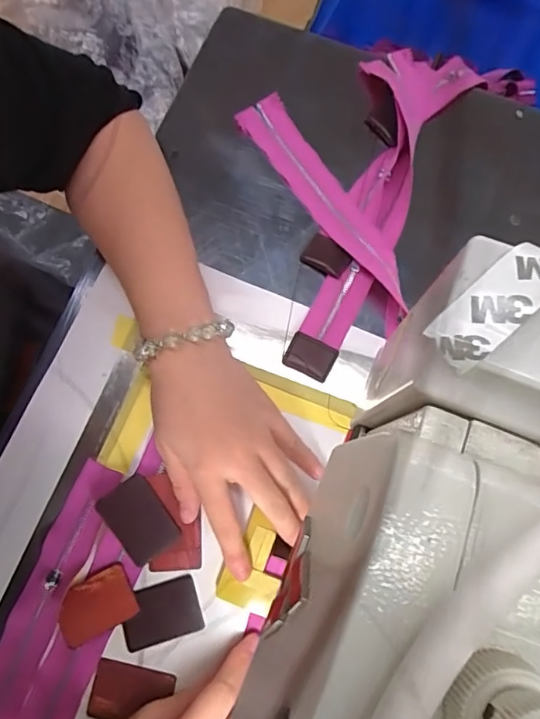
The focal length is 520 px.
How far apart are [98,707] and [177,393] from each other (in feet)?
0.68

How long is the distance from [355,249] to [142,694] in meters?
0.34

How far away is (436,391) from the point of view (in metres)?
0.13

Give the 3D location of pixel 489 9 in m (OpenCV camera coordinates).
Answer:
(0.301, -0.481, 0.710)

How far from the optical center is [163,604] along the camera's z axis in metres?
0.34

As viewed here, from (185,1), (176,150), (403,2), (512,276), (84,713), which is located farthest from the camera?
(403,2)

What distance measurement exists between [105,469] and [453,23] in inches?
30.22

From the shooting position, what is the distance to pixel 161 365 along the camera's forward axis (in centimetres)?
32.4

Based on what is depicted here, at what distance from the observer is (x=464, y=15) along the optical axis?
0.73 meters

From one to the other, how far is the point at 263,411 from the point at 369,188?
20.0cm

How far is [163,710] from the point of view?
31.3cm

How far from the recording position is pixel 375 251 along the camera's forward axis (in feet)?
1.27

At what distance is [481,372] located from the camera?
12.7 centimetres

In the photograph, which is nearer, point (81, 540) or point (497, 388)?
point (497, 388)

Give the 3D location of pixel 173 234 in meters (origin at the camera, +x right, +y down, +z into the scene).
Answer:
(-0.065, -0.085, 0.351)

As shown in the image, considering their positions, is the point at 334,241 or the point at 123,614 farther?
the point at 334,241

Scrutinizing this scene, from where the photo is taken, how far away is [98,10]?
1.740ft

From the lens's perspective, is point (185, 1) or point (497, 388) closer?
point (497, 388)

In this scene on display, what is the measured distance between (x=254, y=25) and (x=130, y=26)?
17.3 cm

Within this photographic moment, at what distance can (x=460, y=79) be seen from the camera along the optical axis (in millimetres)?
429

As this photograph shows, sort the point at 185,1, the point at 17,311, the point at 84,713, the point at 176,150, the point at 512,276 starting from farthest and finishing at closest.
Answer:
the point at 185,1, the point at 17,311, the point at 176,150, the point at 84,713, the point at 512,276

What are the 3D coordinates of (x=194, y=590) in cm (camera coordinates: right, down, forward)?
(-5.0, 15.4, 34.4)

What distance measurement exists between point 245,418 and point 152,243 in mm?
131
